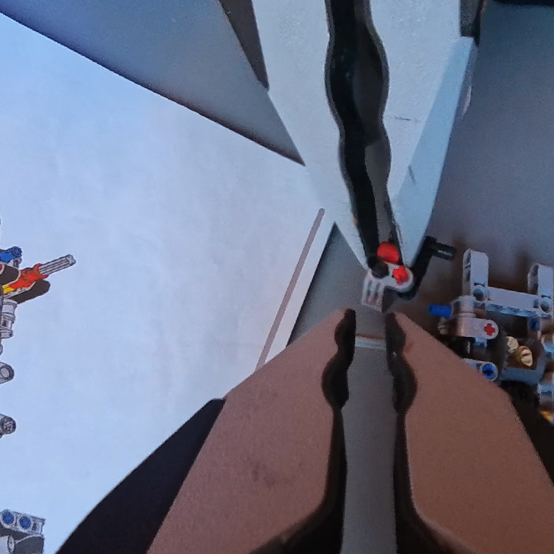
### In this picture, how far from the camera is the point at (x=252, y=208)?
18.6 centimetres

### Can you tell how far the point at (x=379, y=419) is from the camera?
16.6 centimetres

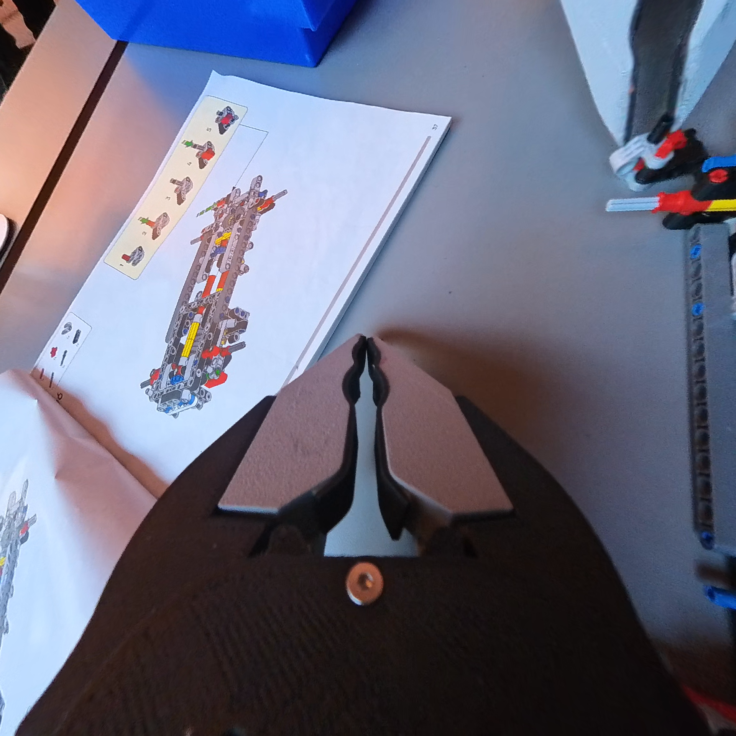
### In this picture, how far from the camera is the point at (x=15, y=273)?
25.7 centimetres

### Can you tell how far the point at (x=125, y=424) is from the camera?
18.2 centimetres

